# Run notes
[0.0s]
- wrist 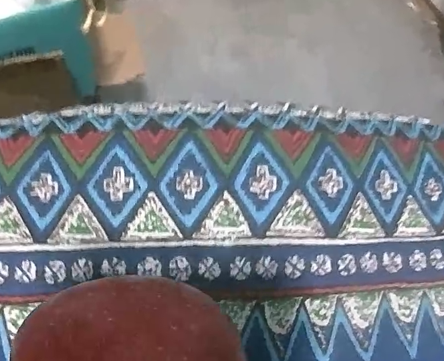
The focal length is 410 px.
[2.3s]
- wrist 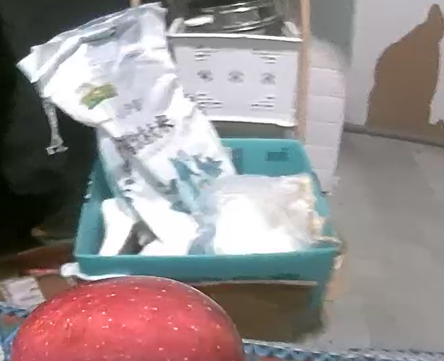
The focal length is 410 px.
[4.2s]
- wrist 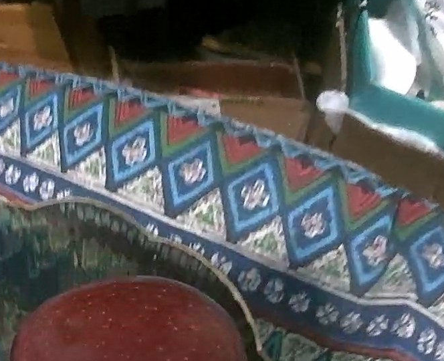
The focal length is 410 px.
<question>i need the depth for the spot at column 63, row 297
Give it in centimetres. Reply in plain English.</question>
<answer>From where the picture was taken, the spot at column 63, row 297 is about 9.1cm away.</answer>
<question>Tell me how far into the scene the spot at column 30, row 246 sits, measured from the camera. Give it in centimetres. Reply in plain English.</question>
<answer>The z-distance from the camera to the spot at column 30, row 246 is 20.4cm.</answer>
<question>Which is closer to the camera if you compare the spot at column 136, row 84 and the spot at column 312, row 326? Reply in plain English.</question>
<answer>From the camera's viewpoint, the closer of the spot at column 136, row 84 and the spot at column 312, row 326 is the spot at column 312, row 326.</answer>
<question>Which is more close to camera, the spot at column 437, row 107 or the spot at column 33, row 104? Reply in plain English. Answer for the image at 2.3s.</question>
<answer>Depth-wise, of the spot at column 437, row 107 and the spot at column 33, row 104, the nearer is the spot at column 33, row 104.</answer>
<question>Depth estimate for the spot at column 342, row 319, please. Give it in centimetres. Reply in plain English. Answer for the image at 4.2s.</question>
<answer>The spot at column 342, row 319 has a depth from the camera of 18.3cm.</answer>
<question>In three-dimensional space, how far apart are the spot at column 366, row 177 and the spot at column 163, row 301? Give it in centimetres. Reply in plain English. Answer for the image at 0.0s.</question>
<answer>Measured in 3D, the distance from the spot at column 366, row 177 to the spot at column 163, row 301 is 15.9cm.</answer>
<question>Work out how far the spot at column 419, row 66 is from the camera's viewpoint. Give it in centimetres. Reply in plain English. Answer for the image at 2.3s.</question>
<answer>The depth of the spot at column 419, row 66 is 145.6cm.</answer>
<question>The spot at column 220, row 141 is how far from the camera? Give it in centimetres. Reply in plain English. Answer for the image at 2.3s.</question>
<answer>The distance between the lens and the spot at column 220, row 141 is 68.0cm.</answer>
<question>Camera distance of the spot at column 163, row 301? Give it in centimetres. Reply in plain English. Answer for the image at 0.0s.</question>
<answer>Along the camera's viewing axis, the spot at column 163, row 301 is 9.3cm out.</answer>
